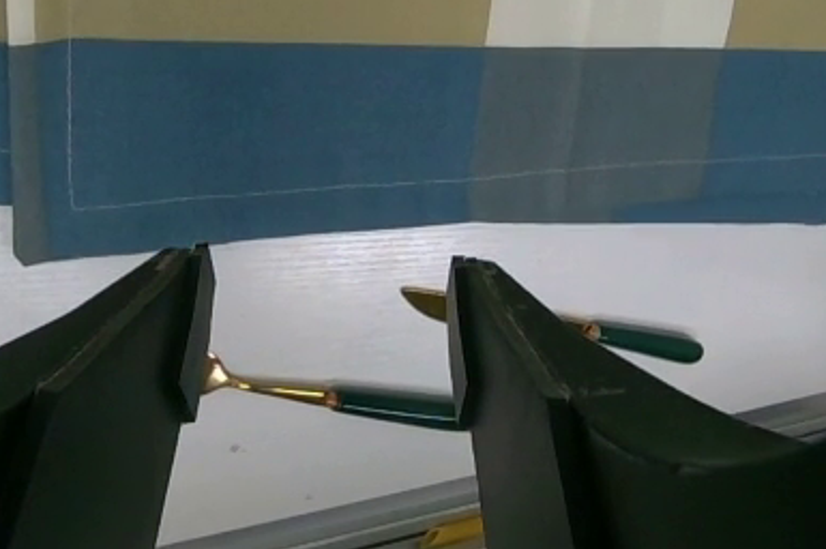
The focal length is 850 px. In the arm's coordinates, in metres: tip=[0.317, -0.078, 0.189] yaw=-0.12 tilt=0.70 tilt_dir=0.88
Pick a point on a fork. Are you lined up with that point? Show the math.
Fork: at (316, 395)
Where the gripper would land if lowered vertically: (142, 88)
Error right in the image ≈ 0.067 m
Error up in the image ≈ -0.146 m
Image right, in the arm's axes = (cos(yaw), sin(yaw)) = (cos(-0.12), sin(-0.12)) = (0.993, -0.120)
Image up, in the arm's axes = (-sin(yaw), cos(yaw)) = (0.120, 0.993)
Move = error right × image right + error up × image up = 0.067 × (0.993, -0.120) + (-0.146) × (0.120, 0.993) = (0.049, -0.153) m
New position = tip + move = (0.317, -0.078) + (0.049, -0.153) = (0.366, -0.231) m
Distance to move = √(0.049² + (-0.153)²) = 0.161 m
Lined up (within 0.02 m)? 0.161 ≥ 0.02, so no
